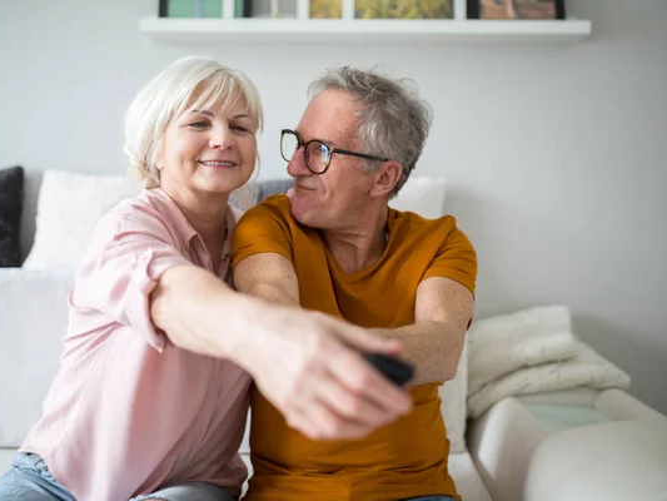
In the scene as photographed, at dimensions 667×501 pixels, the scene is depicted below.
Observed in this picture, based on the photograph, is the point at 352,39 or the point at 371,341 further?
the point at 352,39

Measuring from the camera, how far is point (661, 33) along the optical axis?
8.51 ft

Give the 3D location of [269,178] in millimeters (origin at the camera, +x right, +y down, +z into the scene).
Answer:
(-243, -274, 2567)

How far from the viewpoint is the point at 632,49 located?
259 cm

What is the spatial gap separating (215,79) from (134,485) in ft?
2.59

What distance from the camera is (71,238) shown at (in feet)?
7.31

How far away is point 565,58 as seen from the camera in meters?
2.58

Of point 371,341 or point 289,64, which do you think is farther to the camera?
point 289,64

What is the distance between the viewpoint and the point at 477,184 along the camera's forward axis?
2601 mm

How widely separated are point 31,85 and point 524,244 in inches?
78.3

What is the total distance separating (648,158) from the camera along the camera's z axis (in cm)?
263

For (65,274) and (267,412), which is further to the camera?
(65,274)

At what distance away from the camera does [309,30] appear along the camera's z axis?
7.83ft

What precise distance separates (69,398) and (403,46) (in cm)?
181

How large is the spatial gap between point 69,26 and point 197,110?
5.01ft

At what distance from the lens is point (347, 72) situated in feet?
4.96

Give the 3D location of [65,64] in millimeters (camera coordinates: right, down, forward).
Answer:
(-1015, -704, 2543)

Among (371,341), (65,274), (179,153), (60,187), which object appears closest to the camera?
(371,341)

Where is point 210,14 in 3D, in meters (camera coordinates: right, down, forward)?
(-0.44, -0.85, 2.44)

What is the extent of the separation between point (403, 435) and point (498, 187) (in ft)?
4.78

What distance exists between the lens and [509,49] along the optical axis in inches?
101

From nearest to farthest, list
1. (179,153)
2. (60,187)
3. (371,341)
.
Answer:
(371,341) < (179,153) < (60,187)

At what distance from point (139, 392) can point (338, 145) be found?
2.14ft
